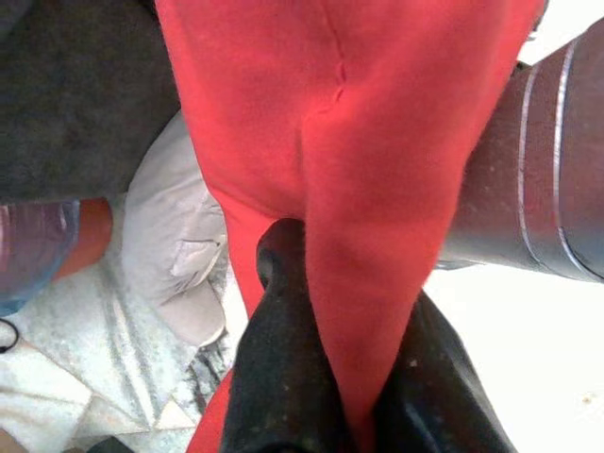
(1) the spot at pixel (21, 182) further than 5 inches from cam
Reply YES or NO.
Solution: YES.
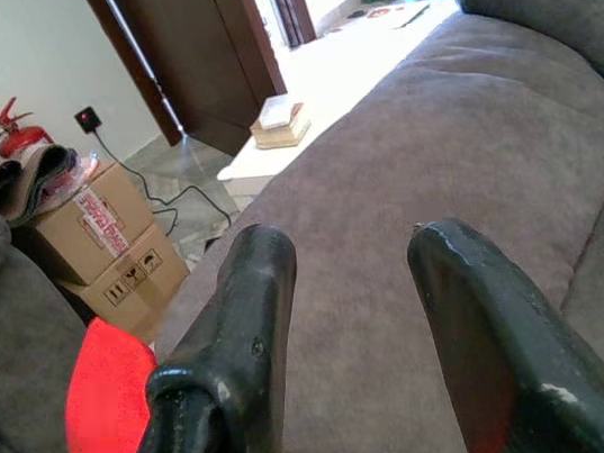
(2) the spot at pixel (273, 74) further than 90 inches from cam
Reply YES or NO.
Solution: NO.
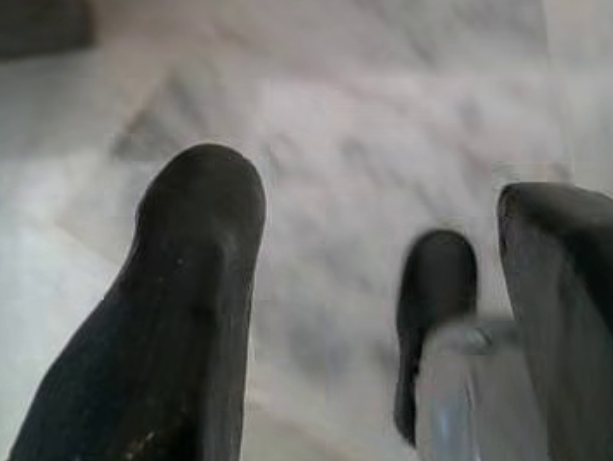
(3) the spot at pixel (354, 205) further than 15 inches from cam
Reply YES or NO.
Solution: YES.
